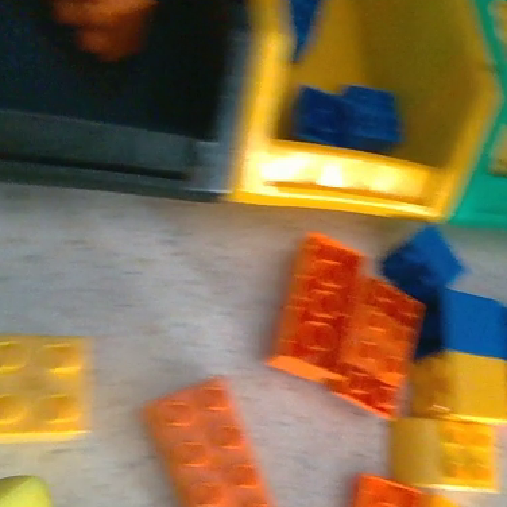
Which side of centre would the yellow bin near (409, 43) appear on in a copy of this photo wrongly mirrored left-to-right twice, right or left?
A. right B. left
A.
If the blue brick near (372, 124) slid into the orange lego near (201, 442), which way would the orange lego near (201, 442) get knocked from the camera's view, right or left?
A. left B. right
A.
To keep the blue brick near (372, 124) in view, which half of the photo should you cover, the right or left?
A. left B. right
A.
